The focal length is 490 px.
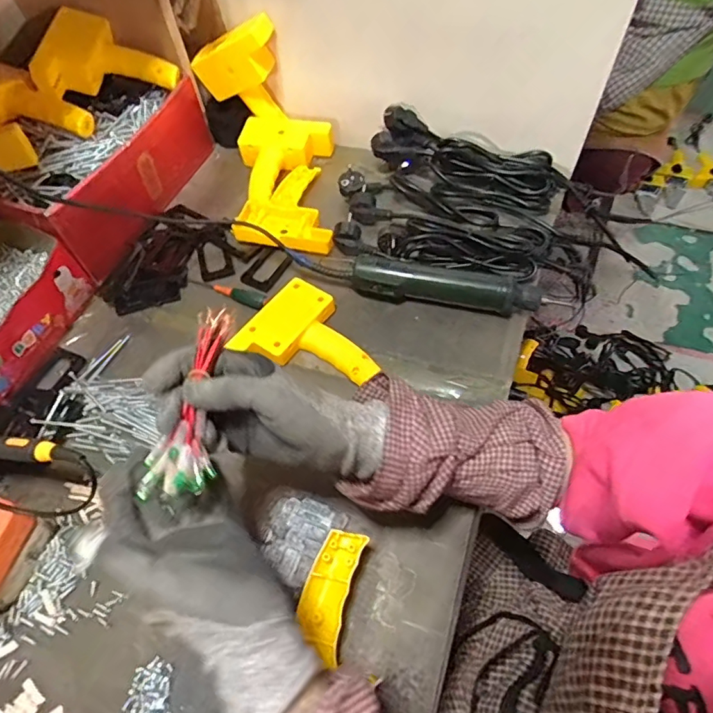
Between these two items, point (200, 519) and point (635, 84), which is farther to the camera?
point (635, 84)

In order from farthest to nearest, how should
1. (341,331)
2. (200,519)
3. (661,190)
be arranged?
1. (661,190)
2. (341,331)
3. (200,519)

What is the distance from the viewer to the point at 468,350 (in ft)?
1.786

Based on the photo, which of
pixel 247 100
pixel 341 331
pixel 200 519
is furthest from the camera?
pixel 247 100

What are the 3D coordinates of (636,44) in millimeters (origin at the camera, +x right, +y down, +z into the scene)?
(536, -598, 943)

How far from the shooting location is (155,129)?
2.079 feet

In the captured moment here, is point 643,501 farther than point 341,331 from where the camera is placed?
No

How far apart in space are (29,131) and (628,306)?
1.488 m

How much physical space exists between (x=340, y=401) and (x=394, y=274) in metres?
0.255

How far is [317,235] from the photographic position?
0.620 metres

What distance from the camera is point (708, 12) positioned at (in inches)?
34.81

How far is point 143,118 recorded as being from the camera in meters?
0.644

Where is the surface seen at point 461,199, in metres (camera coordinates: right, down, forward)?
(0.140, -0.209, 0.653)

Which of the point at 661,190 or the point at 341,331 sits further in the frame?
the point at 661,190

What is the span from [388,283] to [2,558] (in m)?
0.441

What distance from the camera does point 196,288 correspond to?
1.997 feet

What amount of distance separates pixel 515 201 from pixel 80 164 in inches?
21.42

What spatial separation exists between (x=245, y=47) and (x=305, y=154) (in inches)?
5.75

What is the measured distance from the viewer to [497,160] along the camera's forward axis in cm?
65.3

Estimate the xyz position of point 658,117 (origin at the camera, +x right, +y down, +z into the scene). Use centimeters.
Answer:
(62.9, -49.7, 102.3)

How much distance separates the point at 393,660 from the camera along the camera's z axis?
392 mm

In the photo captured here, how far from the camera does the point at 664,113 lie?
99.8 centimetres
